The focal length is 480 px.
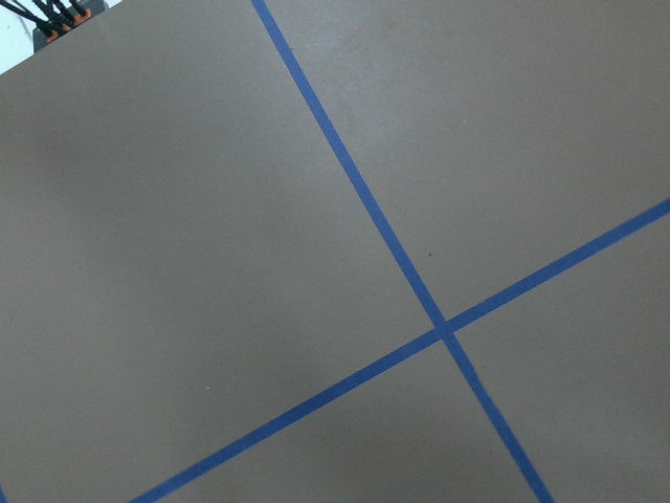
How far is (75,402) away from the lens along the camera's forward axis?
406 millimetres

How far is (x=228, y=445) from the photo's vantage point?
1.267 ft

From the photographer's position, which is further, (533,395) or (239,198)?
(239,198)

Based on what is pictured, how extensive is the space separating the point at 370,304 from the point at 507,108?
194 mm

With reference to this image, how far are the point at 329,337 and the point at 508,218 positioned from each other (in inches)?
6.74

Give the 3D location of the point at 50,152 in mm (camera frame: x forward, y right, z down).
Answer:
(436, -257, -88)

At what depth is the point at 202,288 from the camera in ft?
1.33

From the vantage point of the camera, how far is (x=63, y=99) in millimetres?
441

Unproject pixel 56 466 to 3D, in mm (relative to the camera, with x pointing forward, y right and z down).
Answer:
(401, -233, 181)

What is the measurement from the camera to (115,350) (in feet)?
1.34

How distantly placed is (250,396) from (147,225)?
0.559 ft

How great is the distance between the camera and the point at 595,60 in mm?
389

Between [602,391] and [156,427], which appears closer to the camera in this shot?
[602,391]

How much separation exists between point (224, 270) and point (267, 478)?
169 millimetres

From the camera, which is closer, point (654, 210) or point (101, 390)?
point (654, 210)

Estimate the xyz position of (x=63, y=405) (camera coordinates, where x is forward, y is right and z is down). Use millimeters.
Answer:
(407, -230, 131)

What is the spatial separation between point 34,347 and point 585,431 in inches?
17.84

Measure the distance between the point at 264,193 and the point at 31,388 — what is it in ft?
0.85

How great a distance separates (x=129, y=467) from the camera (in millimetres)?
393

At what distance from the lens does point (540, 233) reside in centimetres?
37.9

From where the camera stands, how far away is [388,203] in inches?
15.57
